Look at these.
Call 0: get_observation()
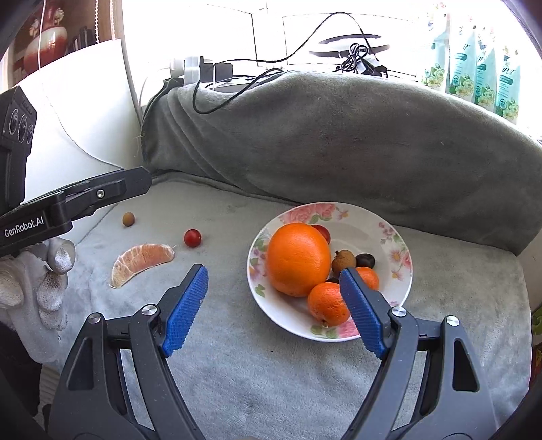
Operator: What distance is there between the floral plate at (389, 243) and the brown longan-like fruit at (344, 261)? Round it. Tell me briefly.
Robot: Close to 7 cm.
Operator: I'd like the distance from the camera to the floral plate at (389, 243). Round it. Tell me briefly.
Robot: Close to 22 cm.
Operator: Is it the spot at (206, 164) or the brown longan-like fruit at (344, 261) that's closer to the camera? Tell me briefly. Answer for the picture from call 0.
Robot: That would be the brown longan-like fruit at (344, 261).
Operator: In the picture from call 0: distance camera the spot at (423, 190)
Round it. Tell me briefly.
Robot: Around 22 cm.
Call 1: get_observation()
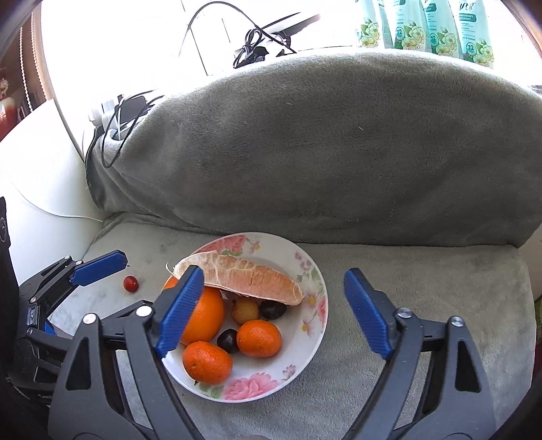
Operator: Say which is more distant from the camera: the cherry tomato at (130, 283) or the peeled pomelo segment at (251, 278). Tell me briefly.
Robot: The cherry tomato sits farther back.
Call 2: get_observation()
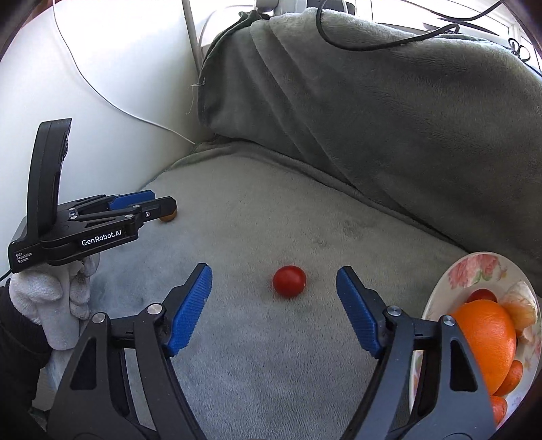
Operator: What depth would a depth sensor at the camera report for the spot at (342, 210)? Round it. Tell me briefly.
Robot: About 21 cm.
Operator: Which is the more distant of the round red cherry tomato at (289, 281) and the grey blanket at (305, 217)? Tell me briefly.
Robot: The farther one is the grey blanket.
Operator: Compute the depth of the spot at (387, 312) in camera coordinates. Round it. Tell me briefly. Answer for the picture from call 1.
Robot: 7 cm.
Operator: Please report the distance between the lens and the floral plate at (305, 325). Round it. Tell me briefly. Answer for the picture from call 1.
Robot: I'd estimate 15 cm.
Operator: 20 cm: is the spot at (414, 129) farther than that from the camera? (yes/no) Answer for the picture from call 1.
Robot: no
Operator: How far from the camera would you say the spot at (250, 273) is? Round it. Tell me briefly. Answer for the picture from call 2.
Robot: About 17 cm.
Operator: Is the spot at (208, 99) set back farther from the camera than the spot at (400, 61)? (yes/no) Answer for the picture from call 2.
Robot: yes
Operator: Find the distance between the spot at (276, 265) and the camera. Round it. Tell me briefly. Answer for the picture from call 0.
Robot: The camera is 18 cm from the spot at (276, 265).
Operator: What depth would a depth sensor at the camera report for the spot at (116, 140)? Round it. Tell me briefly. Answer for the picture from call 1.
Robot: I'd estimate 24 cm.
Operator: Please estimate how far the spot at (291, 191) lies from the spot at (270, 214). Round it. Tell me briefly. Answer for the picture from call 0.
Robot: 5 cm
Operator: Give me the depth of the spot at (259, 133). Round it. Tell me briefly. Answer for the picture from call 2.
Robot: Roughly 27 cm from the viewpoint.
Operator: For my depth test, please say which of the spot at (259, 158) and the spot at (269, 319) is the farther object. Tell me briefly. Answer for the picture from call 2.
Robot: The spot at (259, 158) lies farther out.
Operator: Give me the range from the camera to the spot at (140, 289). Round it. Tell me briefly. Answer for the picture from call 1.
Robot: Maybe 25 cm.
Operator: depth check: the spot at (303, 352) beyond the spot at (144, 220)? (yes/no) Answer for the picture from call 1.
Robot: no
